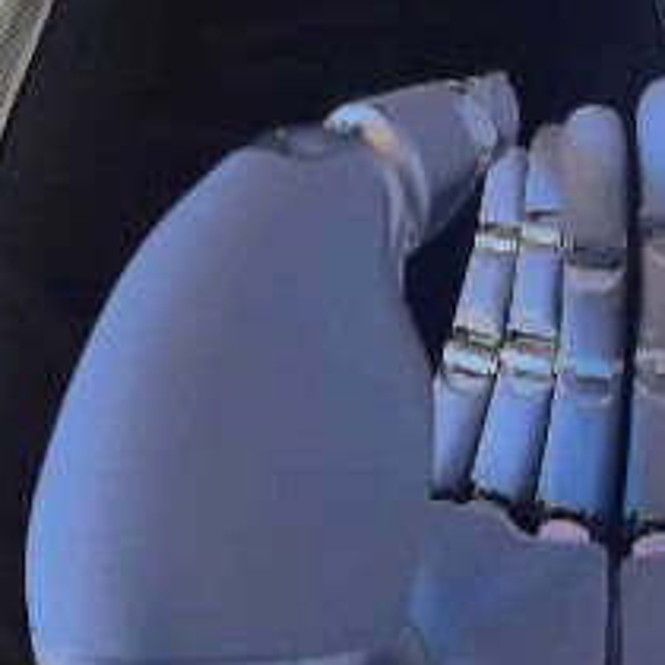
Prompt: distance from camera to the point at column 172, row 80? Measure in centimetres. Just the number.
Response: 89.3

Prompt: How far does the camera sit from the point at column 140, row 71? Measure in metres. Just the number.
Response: 0.946

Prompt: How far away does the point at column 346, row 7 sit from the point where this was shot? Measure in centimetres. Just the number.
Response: 75.1

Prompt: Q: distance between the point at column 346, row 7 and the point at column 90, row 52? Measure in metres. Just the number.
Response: 0.854

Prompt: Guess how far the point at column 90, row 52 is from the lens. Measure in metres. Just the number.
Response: 1.068

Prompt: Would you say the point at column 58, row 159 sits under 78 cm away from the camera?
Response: no

